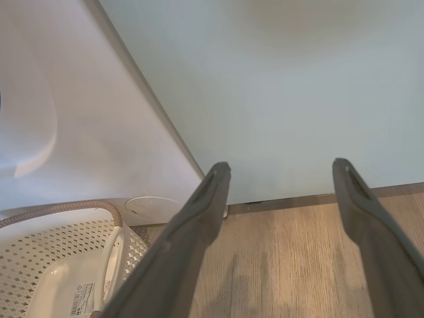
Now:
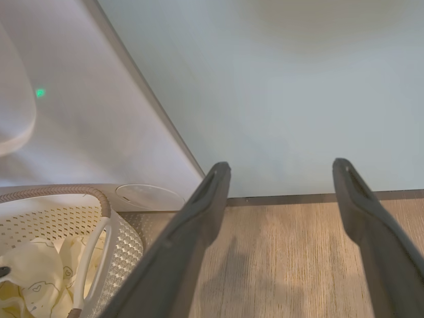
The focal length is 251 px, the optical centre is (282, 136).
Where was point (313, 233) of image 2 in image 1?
[313, 233]
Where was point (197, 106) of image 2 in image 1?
[202, 118]
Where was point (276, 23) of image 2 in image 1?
[267, 45]
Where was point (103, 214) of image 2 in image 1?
[116, 224]
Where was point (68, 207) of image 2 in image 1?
[79, 223]
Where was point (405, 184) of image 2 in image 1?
[392, 180]
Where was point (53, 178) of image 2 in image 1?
[66, 196]
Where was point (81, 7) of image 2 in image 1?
[106, 40]
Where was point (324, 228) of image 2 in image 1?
[322, 228]
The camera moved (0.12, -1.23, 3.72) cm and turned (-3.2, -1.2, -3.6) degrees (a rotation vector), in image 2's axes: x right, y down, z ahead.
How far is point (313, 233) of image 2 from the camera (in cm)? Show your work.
Same point in image 1: (313, 233)
Lens distortion: small
Corrected for the turn = (313, 233) rotated by (3.2, 1.2, 3.6) degrees = (312, 219)
Parallax in y = 219 - 233 = -14 px
Pixels from centre = 219 - 136 = 83 px
Depth = (focal length * move down - pixels from centre * move ahead) / parallax = (251 * (-1.23) - 83 * 3.72) / (-14) = (-308.73 - 308.76) / (-14) = -617.49 / (-14) = 44.1 cm
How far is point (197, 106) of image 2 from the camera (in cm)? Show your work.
Same point in image 1: (202, 118)
Lens distortion: small
Corrected for the turn = (202, 118) rotated by (3.2, 1.2, 3.6) degrees = (209, 99)
Parallax in x = 209 - 197 = 12 px
Pixels from centre = 209 - 282 = -73 px
Depth = (focal length * move right - pixels from centre * move ahead) / parallax = (251 * 0.12 - (-73) * 3.72) / 12 = (30.12 - (-271.56)) / 12 = 301.68 / 12 = 25.1 cm
